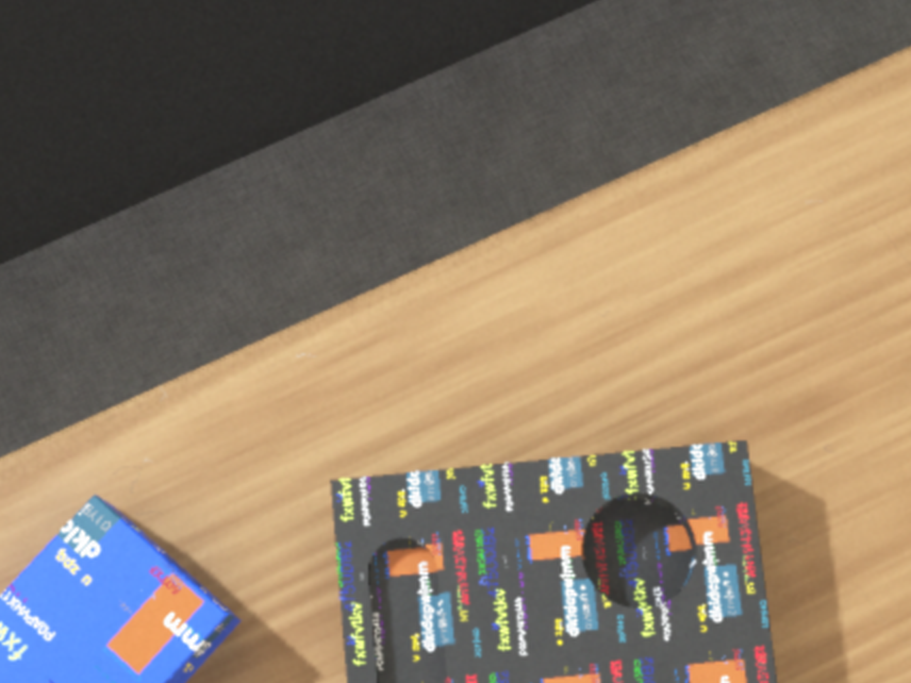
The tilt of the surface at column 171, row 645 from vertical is 90 degrees.
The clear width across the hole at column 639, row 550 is 44 mm.
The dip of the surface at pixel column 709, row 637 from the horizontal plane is 0 degrees.
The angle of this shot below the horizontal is 77 degrees.
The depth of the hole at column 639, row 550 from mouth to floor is 18 mm.
